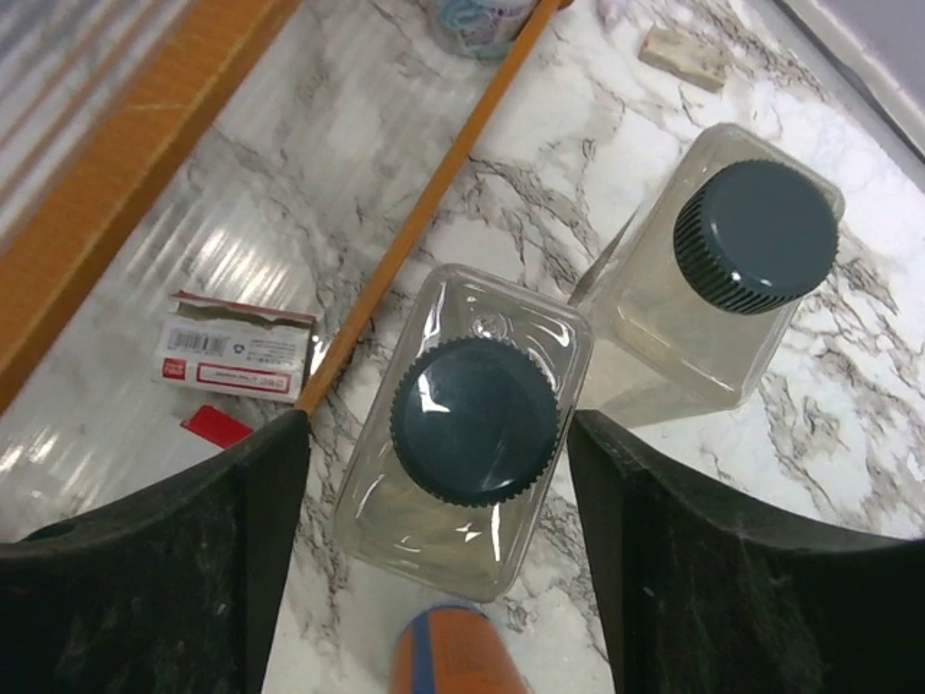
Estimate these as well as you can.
* **required lateral move for the small red-and-white packet:** Left
* **the small red-and-white packet along-axis distance ahead of gripper:** 88mm
